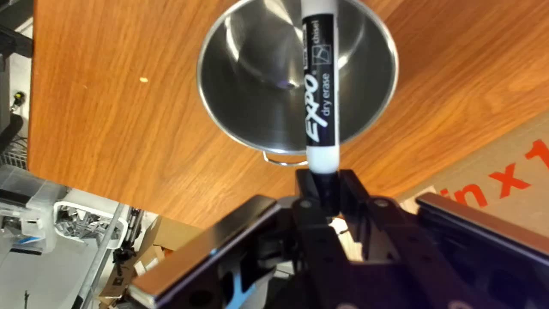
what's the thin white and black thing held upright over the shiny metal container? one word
marker
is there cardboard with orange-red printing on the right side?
Yes, there's cardboard with orange-red printing at the right edge.
Is the surface at <379, 156> nearer the camera than the pen at <321, 86> is? Answer in JSON.
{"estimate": false}
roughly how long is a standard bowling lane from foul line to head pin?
It's 60 feet, about 18.3 m, from the foul line to the head pin.
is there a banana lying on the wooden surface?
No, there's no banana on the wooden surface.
